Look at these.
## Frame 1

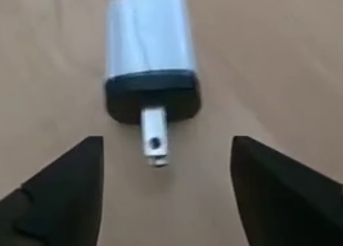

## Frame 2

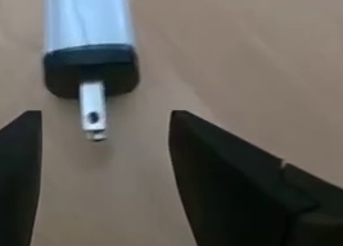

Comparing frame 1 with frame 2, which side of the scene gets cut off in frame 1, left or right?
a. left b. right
b
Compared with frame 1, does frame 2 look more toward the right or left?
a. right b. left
a
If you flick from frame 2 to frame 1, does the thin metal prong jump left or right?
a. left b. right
b
